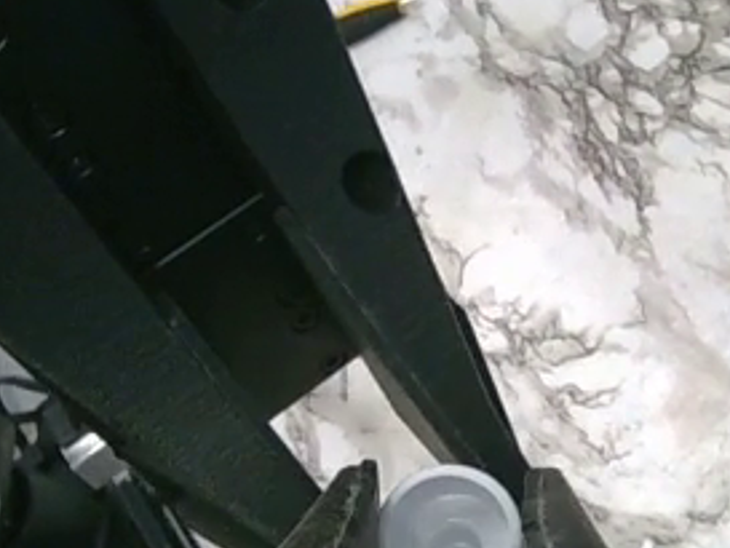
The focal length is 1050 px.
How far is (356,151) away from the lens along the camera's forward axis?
15.2 cm

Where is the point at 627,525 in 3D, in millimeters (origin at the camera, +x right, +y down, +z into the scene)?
(116, 111, 449)

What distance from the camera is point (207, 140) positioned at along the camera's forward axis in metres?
0.168

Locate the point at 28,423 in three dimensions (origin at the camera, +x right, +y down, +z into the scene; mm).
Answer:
(-205, 93, 670)

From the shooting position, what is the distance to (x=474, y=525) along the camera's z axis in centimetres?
13.5

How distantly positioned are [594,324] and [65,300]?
387mm

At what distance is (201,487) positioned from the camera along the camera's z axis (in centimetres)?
15.1

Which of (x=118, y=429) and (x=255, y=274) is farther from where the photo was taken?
(x=255, y=274)

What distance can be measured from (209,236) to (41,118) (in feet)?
0.116

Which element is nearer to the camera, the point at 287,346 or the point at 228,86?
the point at 228,86

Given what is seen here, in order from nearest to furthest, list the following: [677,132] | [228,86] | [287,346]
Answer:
[228,86] < [287,346] < [677,132]

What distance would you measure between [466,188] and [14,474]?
28.3 centimetres

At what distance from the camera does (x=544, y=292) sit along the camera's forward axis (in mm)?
524

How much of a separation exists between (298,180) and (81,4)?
0.036 meters

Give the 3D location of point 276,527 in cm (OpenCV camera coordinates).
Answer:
(-1.3, 3.7, 15.2)

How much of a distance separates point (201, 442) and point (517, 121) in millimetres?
456

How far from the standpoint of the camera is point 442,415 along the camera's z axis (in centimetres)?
15.4

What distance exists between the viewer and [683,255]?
1.607ft

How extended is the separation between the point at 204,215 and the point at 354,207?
0.109 ft

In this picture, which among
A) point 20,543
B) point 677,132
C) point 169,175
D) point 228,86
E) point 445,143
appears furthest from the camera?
point 445,143

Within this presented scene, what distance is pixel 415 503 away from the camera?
138 mm

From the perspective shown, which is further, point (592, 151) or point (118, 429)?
point (592, 151)

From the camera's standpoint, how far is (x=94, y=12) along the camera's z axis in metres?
0.148
